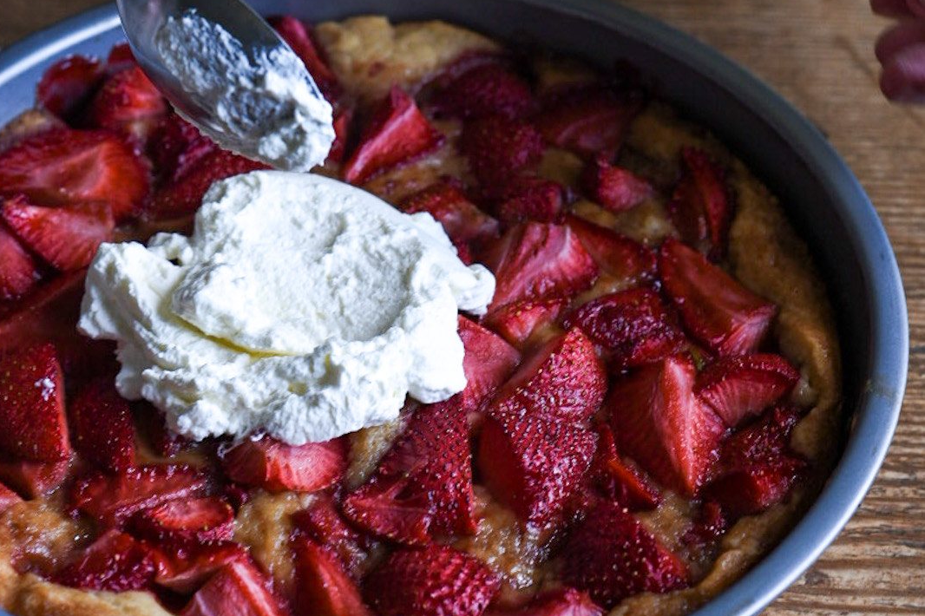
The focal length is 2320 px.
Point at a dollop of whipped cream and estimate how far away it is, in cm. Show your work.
Location: (288, 311)
Endpoints: (82, 321), (487, 300)
Size in the image = √((487 − 82)² + (321 − 300)²) = 406 px
Actual size ≈ 9.0 cm
Depth = focal length × actual size / size in the image = 2320 × 9.0 / 406 = 51.4 cm
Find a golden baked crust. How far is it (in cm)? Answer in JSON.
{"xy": [273, 514], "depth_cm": 49.4}
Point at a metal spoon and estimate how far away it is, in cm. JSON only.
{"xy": [226, 37], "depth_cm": 53.6}
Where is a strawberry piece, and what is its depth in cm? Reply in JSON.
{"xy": [73, 168], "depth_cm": 56.7}
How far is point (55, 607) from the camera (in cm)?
46.7
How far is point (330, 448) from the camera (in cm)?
50.2
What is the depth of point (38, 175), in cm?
56.7
